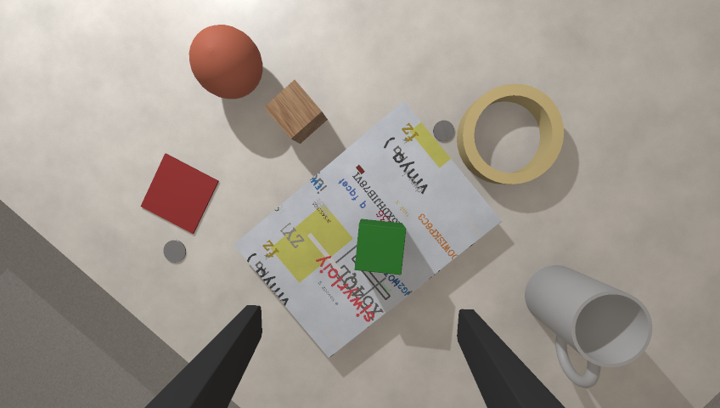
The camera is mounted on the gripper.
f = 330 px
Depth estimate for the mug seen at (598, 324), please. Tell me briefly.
Close to 320 mm.
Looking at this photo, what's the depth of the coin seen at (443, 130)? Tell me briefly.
Somewhere near 346 mm.
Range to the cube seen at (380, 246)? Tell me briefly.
295 mm.
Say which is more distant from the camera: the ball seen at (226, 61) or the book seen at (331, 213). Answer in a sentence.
The book is further.
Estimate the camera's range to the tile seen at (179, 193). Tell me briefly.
About 361 mm.
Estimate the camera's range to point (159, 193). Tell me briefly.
Around 362 mm.
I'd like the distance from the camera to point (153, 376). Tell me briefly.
About 1192 mm.
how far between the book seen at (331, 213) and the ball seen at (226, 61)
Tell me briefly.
Straight line: 171 mm.
